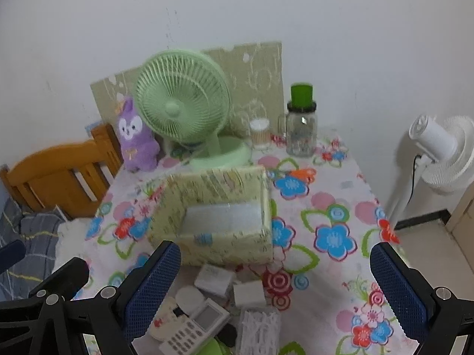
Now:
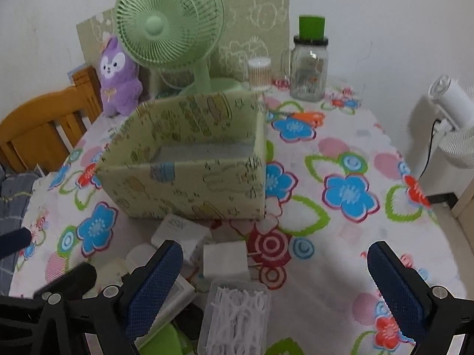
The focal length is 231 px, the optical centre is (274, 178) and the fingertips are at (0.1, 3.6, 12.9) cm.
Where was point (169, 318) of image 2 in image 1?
[213, 334]
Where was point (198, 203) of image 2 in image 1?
[226, 256]
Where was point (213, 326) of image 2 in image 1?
[244, 336]
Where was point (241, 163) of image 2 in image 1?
[257, 234]
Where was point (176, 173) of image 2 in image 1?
[213, 241]
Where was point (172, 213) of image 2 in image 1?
[207, 263]
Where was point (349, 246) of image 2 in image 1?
[333, 279]
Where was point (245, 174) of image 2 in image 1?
[259, 240]
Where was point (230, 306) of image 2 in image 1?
[254, 323]
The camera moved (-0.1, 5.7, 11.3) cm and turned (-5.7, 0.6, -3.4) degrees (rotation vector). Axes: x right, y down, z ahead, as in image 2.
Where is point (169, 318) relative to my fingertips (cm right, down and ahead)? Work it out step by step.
Same point in image 1: (213, 334)
Lens distortion: too large to triangulate
Depth by eye ≈ 17.7 cm
Right of the camera ≈ -10.2 cm
Down from the camera ≈ 13.6 cm
Offset = (right, down, depth) - fingertips = (-10.2, 13.6, 17.7) - (0.1, 3.6, 12.9) = (-10.3, 10.0, 4.8) cm
Would the fingertips close on that exact spot? no
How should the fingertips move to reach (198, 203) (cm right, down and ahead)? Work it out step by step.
Same point in image 1: (226, 256)
Lens distortion: too large to triangulate
Depth by eye ≈ 24.1 cm
Right of the camera ≈ -8.3 cm
Down from the camera ≈ 2.7 cm
Offset = (right, down, depth) - fingertips = (-8.3, 2.7, 24.1) - (0.1, 3.6, 12.9) = (-8.4, -0.9, 11.2) cm
Would the fingertips close on that exact spot? no
